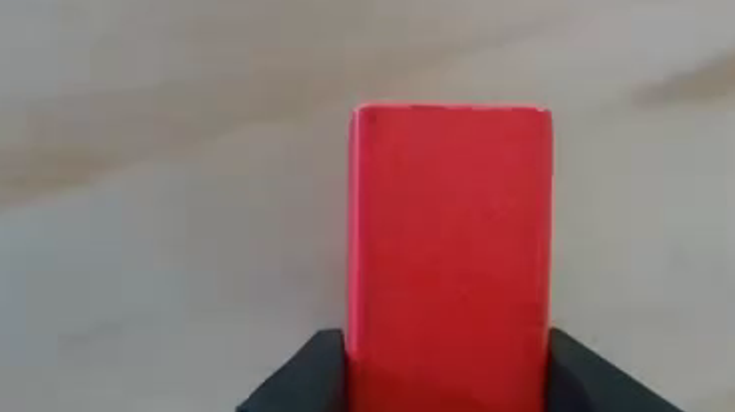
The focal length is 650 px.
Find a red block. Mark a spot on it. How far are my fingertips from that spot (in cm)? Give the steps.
Where the fingertips would meet: at (440, 366), depth ≈ 11.0 cm
Red block: at (449, 267), depth ≈ 9.3 cm
Forward = object depth - fingertip depth = 9.3 - 11.0 = -1.7 cm
Right of the fingertips ≈ 0.0 cm
Down from the fingertips ≈ -1.7 cm
Total distance = √(forward² + right² + down²) = √((-1.7)² + 0.0² + (-1.7)²) = 2.4 cm
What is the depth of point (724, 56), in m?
0.116
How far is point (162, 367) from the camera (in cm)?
12.2
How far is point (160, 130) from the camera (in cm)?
10.6
